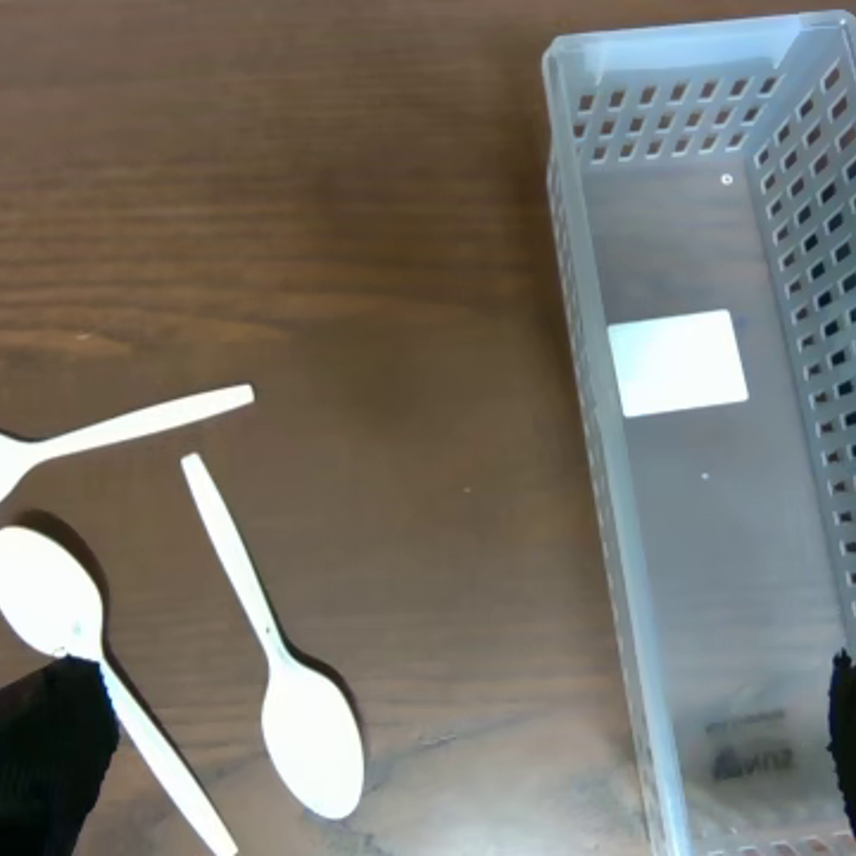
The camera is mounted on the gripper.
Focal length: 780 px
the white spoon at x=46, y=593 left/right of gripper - Left
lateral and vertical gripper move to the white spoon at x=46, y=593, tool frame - 0.179 meters left / 0.137 meters down
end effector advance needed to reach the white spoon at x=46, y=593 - 0.195 meters
